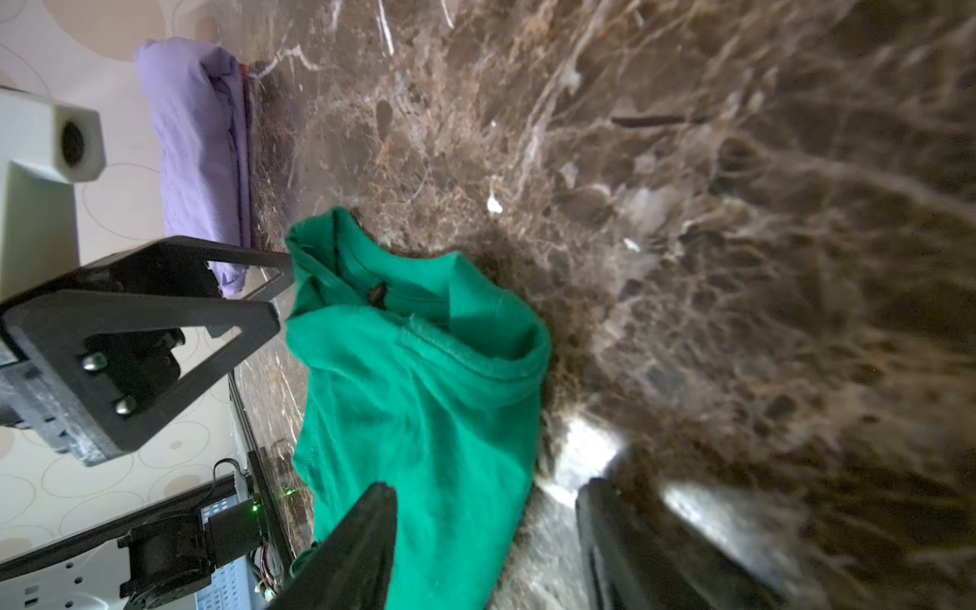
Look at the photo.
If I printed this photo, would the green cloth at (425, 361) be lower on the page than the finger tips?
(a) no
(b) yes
a

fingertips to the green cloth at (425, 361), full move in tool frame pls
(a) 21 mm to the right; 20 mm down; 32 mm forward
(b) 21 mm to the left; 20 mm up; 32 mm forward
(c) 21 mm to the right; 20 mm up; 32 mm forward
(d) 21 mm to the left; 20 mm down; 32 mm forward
b

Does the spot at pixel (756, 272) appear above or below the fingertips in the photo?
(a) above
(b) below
a

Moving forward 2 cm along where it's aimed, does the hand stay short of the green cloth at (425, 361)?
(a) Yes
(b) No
a

